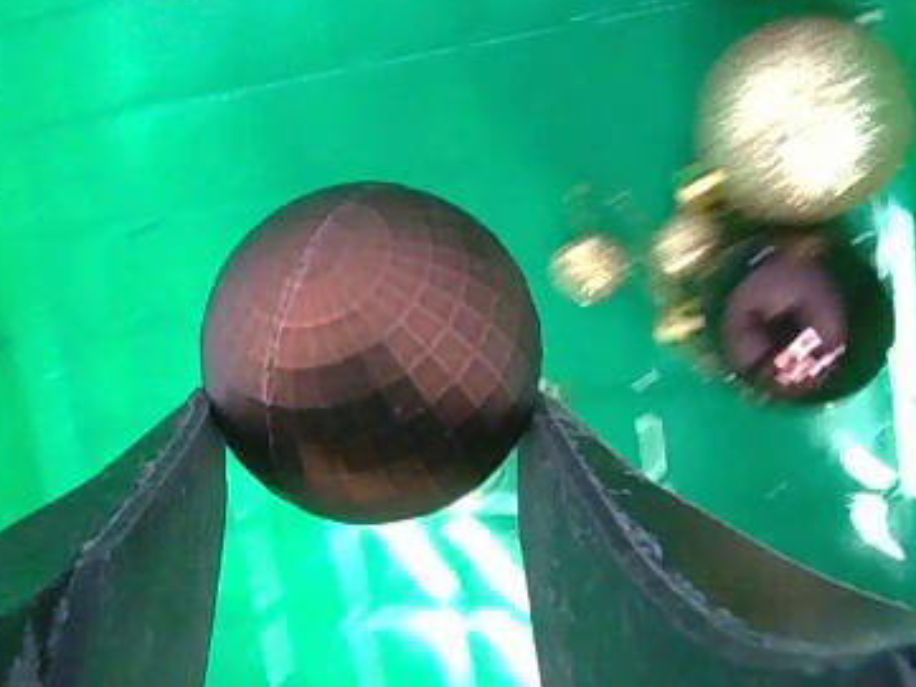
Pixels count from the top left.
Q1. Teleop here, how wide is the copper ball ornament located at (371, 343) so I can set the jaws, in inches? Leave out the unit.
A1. 1.8

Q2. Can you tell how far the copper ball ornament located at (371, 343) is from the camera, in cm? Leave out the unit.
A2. 12.2

